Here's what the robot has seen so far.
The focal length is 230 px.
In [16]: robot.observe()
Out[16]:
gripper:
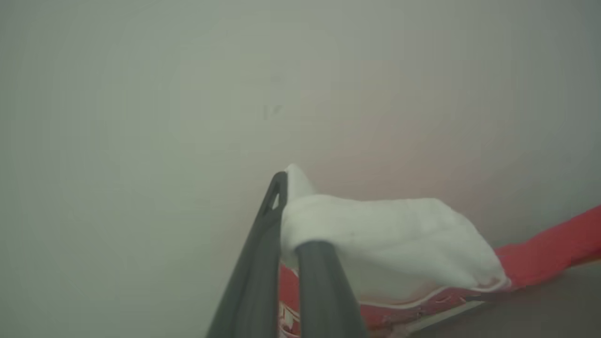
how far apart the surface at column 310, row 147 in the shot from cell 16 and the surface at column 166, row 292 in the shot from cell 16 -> 313 mm
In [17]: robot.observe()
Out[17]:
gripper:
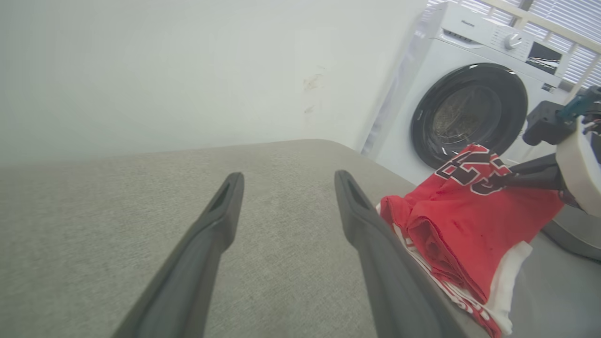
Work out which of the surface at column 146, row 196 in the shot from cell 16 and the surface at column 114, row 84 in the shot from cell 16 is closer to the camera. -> the surface at column 114, row 84 in the shot from cell 16
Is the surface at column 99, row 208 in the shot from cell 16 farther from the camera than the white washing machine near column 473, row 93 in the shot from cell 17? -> no
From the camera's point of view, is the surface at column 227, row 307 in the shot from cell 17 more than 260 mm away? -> no
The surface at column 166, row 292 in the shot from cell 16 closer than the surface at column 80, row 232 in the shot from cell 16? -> no
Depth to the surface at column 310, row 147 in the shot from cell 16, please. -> 289 mm
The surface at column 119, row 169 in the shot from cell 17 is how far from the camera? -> 287 mm
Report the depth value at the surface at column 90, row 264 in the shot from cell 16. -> 310 mm
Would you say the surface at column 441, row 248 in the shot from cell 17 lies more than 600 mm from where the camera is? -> no
